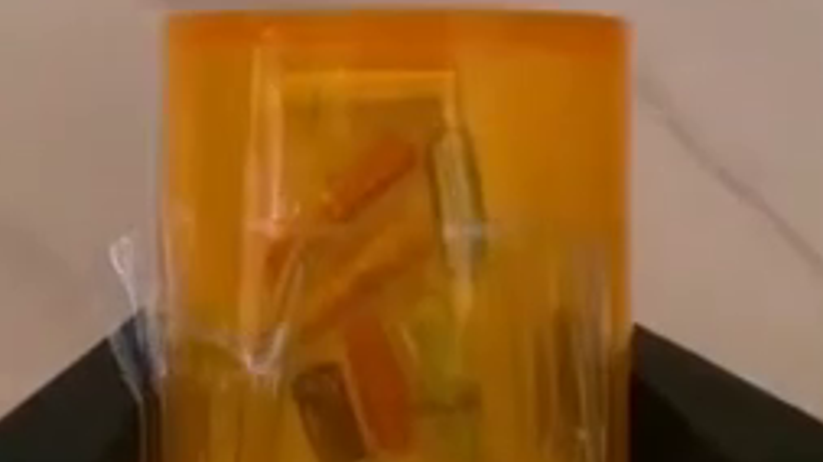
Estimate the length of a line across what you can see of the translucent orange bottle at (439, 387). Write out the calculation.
Physical size ≈ 4.0 cm
Edge pixels: (161, 387), (622, 387)
Size in pixels = 622 - 161 = 461 px
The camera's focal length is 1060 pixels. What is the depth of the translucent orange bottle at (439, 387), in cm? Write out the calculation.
Depth = focal length * physical size / size in pixels = 1060 * 4.0 / 461 = 9.2 cm
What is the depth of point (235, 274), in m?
0.09
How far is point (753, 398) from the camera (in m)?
0.08
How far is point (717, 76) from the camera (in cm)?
18.7
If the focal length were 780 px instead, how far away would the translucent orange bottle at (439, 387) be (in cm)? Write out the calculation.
Depth = focal length * physical size / size in pixels = 780 * 4.0 / 461 = 6.8 cm
